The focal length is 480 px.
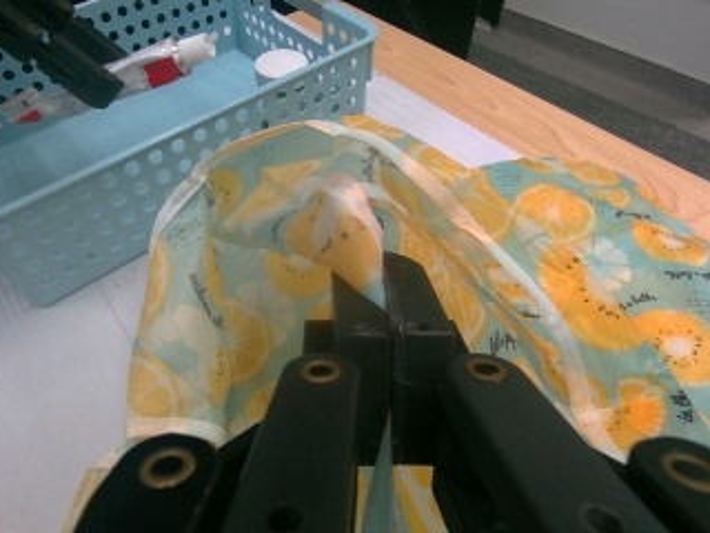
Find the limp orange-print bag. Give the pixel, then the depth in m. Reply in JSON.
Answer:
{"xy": [573, 254], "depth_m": 0.297}

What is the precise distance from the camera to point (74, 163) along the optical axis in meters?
0.379

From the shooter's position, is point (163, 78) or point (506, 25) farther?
point (506, 25)

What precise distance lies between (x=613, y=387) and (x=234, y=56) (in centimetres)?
43.2

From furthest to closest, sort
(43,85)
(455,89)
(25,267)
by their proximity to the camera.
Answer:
1. (455,89)
2. (43,85)
3. (25,267)

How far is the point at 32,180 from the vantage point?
0.367 m

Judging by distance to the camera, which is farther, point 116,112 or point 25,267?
point 116,112

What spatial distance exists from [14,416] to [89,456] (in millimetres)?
54

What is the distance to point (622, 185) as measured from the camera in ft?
1.147

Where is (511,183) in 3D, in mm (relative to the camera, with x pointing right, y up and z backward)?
(107, 57, -337)

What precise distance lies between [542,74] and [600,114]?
252 mm

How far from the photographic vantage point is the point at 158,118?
1.358 ft

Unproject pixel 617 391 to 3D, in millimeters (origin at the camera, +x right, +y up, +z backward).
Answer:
(129, -62, -243)

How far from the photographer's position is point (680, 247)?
297 mm

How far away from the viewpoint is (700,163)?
1.310 metres

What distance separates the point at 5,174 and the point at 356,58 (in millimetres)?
293

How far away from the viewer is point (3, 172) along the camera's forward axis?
37.3 centimetres

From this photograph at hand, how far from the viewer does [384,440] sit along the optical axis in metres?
0.083
